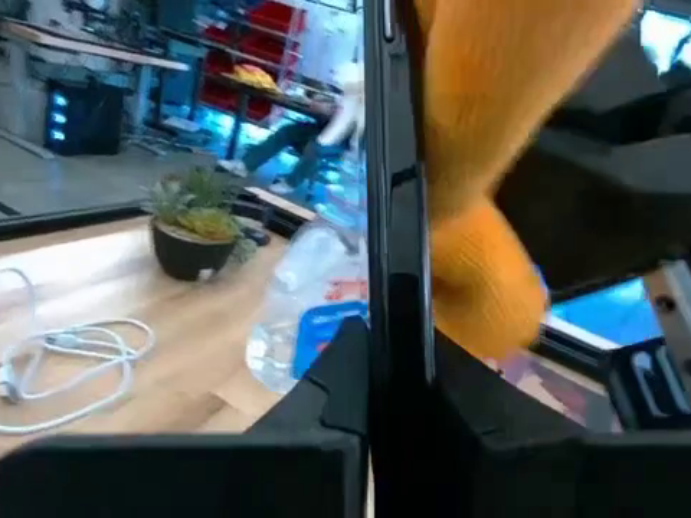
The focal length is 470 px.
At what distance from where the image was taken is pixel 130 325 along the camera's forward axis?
1.465 ft

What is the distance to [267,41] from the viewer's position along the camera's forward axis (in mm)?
3999

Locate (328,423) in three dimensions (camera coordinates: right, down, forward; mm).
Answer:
(-2, 22, 61)

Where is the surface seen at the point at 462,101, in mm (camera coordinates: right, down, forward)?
(22, -30, 88)

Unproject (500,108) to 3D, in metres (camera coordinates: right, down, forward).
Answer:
(0.030, -0.029, 0.089)

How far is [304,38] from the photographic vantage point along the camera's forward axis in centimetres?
399.0

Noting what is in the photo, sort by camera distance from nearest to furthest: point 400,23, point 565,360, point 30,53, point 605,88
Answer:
point 400,23 < point 605,88 < point 565,360 < point 30,53

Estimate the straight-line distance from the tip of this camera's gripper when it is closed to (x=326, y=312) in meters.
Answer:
0.300

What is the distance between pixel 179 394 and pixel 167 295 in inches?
6.44

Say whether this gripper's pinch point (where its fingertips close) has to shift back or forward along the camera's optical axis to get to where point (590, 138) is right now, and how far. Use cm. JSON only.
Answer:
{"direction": "forward", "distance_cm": 2.7}

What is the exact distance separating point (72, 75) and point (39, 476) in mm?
4251

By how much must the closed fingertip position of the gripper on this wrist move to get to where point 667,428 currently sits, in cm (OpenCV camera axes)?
(9.5, 3.5, 4.1)

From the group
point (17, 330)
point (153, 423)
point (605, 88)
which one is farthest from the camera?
point (17, 330)

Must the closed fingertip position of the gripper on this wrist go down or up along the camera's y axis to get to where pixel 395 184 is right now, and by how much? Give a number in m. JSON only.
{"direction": "up", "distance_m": 0.033}

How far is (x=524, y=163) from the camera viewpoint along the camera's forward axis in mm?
138

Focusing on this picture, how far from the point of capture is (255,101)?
4.032 m

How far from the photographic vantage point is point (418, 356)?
0.078 meters

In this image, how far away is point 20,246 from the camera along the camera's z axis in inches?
20.29

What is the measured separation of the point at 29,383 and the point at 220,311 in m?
0.203

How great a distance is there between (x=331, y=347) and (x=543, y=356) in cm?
61.6

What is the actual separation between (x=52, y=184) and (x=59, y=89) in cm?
98.3

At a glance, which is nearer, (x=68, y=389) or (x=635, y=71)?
(x=635, y=71)

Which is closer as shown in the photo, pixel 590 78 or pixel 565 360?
pixel 590 78

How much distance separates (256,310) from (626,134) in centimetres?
45.0

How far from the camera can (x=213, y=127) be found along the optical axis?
415.8 centimetres

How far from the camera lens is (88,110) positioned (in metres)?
3.569

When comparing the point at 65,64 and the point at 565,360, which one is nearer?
the point at 565,360
